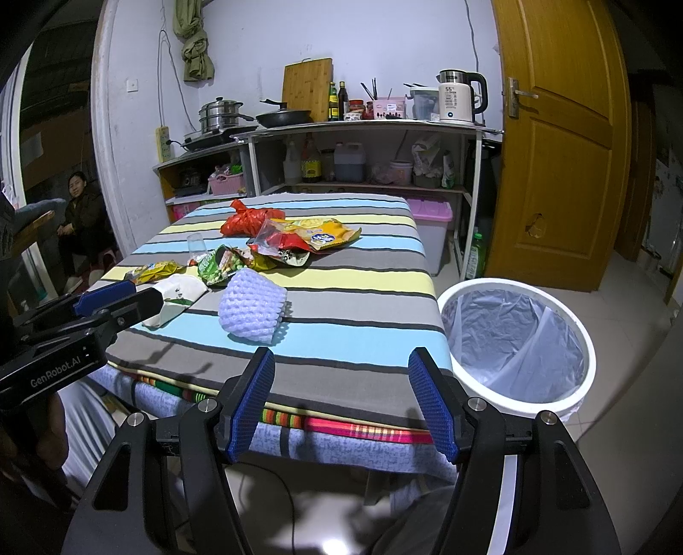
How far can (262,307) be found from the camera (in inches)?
8.70

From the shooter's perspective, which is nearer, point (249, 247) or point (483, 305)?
point (249, 247)

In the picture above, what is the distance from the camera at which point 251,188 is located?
1176mm

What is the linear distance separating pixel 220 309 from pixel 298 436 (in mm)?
131

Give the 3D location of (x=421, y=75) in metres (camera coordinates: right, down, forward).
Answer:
(0.438, -1.127, 1.014)

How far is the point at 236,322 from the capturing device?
0.706ft

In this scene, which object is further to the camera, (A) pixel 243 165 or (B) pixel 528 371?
(A) pixel 243 165

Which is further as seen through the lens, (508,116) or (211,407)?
(508,116)

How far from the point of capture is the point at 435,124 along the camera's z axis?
80.3cm

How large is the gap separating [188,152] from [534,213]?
184.7 cm

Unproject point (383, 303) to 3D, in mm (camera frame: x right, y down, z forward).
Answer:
(44, 17, 264)

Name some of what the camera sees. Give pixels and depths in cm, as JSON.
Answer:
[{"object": "bin", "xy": [517, 342], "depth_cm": 37.0}]

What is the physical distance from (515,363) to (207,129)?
5.406ft

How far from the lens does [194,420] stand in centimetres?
6.5

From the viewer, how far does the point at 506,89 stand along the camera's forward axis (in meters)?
0.676

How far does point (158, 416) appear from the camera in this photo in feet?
0.576

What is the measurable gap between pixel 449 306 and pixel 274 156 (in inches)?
51.91

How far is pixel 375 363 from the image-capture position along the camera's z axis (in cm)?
19.9
